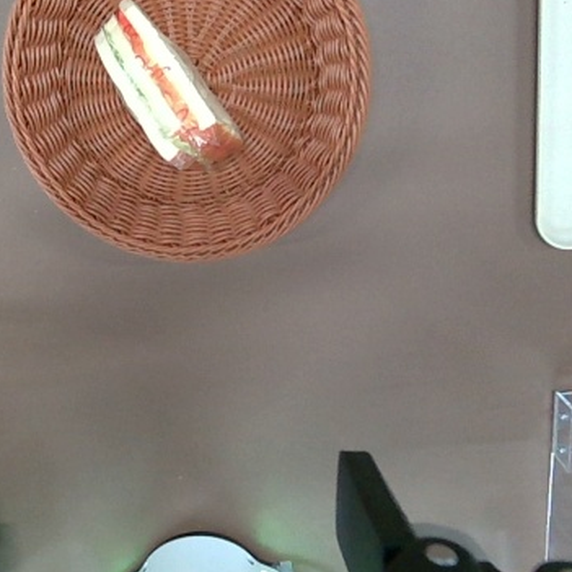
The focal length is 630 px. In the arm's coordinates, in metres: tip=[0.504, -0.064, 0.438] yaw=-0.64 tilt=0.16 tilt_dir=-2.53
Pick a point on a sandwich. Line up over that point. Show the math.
Sandwich: pixel (167, 87)
Where the gripper would land: (209, 169)
Gap right in the image ≈ -0.027 m
Gap up in the image ≈ 0.076 m
Image right, in the arm's axes = (cos(yaw), sin(yaw)) = (cos(-0.64), sin(-0.64)) = (0.802, -0.597)
Image up, in the arm's axes = (-sin(yaw), cos(yaw)) = (0.597, 0.802)
Move = gap right · image right + gap up · image up = -0.027 · (0.802, -0.597) + 0.076 · (0.597, 0.802) = (0.024, 0.077) m
New position = tip + move = (0.504, -0.064) + (0.024, 0.077) = (0.528, 0.013) m
Distance to move = √(0.024² + 0.077²) = 0.081 m
Lined up before moving (within 0.02 m)? 0.081 ≥ 0.02, so no
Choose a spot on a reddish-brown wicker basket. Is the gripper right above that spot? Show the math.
Reddish-brown wicker basket: pixel (295, 5)
Where the gripper would land: (209, 169)
Gap right in the image ≈ 0.073 m
Gap up in the image ≈ 0.135 m
Image right, in the arm's axes = (cos(yaw), sin(yaw)) = (cos(-0.64), sin(-0.64)) = (0.802, -0.597)
Image up, in the arm's axes = (-sin(yaw), cos(yaw)) = (0.597, 0.802)
Move = gap right · image right + gap up · image up = 0.073 · (0.802, -0.597) + 0.135 · (0.597, 0.802) = (0.139, 0.065) m
New position = tip + move = (0.504, -0.064) + (0.139, 0.065) = (0.643, 0.001) m
Distance to move = √(0.139² + 0.065²) = 0.153 m
Lined up (within 0.02 m)? 0.153 ≥ 0.02, so no
